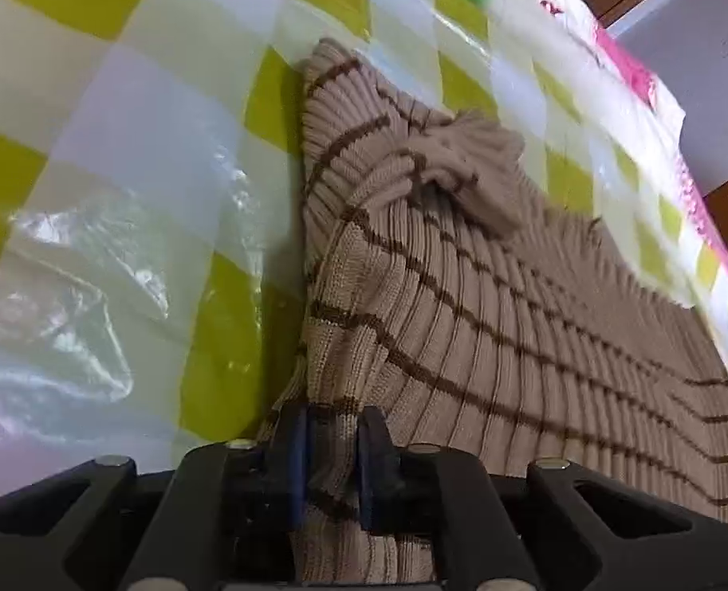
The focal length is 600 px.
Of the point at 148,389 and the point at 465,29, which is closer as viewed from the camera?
the point at 148,389

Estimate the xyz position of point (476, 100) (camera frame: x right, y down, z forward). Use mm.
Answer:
(73, -123, 360)

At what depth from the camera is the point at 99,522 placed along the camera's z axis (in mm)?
73

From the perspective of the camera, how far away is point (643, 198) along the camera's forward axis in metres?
0.53

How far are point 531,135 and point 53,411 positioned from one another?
0.37 meters

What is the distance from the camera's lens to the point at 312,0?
0.28 meters

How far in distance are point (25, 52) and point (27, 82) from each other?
0.01 meters

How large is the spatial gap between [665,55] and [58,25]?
2.90 metres

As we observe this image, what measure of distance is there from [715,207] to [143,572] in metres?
1.75

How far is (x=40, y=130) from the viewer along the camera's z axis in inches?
5.48

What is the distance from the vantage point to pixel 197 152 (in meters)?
0.18

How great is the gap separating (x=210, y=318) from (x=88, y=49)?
9.7cm

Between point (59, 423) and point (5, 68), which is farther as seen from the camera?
point (5, 68)

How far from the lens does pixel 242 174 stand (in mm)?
190

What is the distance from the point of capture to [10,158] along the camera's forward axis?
0.424 ft

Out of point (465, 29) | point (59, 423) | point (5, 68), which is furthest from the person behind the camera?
point (465, 29)

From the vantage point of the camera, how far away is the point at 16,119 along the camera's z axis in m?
0.14

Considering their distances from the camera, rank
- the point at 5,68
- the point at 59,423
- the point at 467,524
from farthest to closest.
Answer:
the point at 5,68 > the point at 59,423 > the point at 467,524

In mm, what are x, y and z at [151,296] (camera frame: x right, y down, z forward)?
(-54, 0, 144)

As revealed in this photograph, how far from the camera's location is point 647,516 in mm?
79

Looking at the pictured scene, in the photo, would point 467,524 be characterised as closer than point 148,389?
Yes

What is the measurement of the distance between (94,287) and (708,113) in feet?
8.44

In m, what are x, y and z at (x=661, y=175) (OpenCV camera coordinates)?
(0.334, -0.131, 0.597)
